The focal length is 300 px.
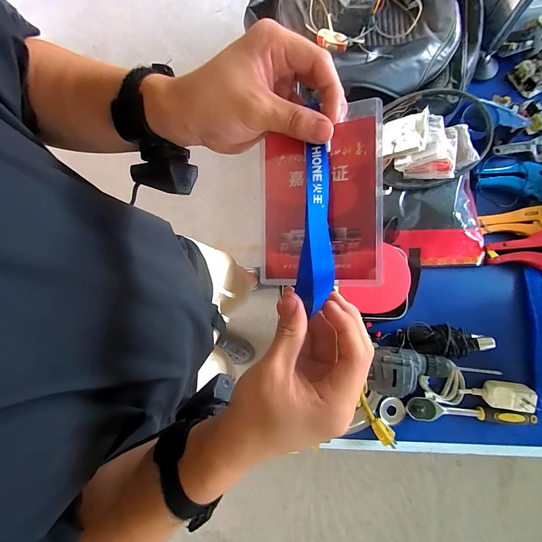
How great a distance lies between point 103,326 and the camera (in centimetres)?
25.4

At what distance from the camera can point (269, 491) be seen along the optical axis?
3.928 ft

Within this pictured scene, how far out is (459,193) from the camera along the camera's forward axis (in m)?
0.683

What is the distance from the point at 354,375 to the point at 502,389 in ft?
1.857

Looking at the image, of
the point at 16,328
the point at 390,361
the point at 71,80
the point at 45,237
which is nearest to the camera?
the point at 16,328

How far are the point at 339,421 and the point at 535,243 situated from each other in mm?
720

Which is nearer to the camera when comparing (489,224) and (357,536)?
(489,224)

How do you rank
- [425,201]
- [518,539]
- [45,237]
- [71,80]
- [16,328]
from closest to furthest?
[16,328] → [45,237] → [71,80] → [425,201] → [518,539]

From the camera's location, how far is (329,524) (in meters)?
1.176

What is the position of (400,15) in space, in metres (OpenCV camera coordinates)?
(0.343, -0.678, 0.794)

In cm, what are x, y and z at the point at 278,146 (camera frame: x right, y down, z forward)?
(0.6, -10.7, 25.6)

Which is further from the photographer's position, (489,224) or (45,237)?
(489,224)

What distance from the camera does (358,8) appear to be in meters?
0.759

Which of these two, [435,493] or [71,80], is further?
[435,493]

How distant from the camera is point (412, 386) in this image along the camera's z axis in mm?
530

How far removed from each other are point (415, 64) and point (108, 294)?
84.4 centimetres

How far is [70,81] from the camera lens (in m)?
0.276

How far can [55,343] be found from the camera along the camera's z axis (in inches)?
8.25

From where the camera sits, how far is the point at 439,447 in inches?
22.76

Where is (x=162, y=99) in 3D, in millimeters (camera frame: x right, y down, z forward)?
(-86, -136, 238)

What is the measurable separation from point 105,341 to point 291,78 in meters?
0.266

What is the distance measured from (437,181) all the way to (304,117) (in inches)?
22.63

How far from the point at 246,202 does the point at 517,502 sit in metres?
1.686
